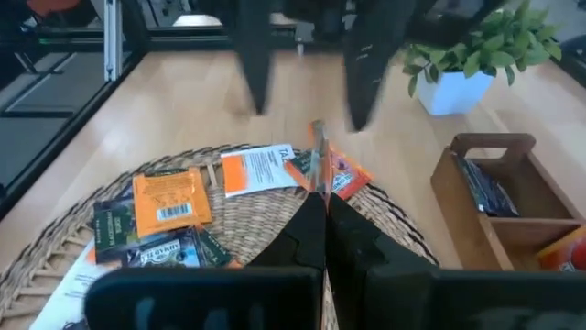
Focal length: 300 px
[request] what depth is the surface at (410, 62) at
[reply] Close to 13.6 inches.
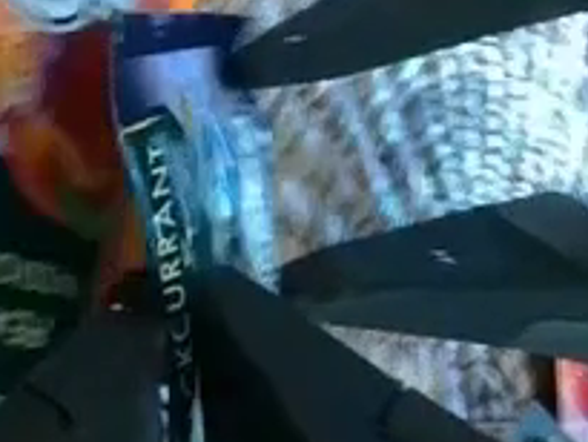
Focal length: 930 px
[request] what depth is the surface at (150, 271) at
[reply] Close to 4.0 inches.
